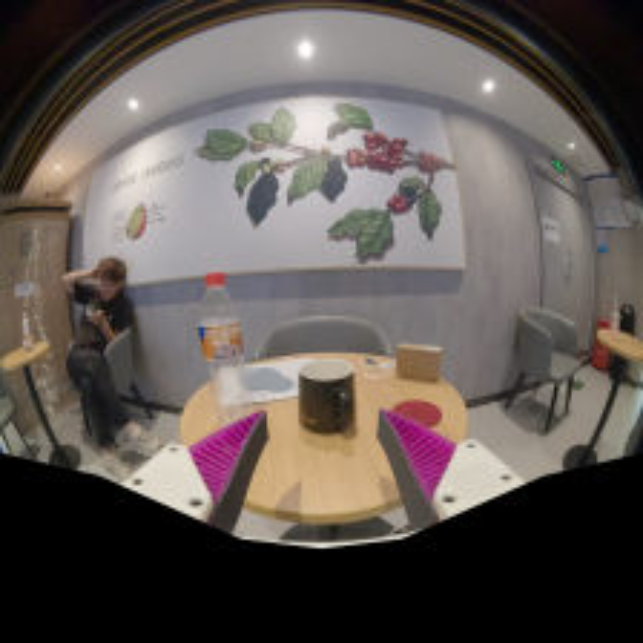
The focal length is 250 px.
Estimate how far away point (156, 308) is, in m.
1.483
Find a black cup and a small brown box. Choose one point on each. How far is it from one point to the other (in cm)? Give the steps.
Black cup: pixel (325, 386), depth ≈ 35.0 cm
Small brown box: pixel (414, 360), depth ≈ 52.7 cm
Offset across the image ≈ 20.1 cm
Depth offset = 52.7 - 35.0 = 17.7 cm
Distance = √(offset across the image² + depth offset²) = √(20.1² + 17.7²) = 26.8 cm
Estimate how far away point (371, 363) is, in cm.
66.0
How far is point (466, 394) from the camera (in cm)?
163.6
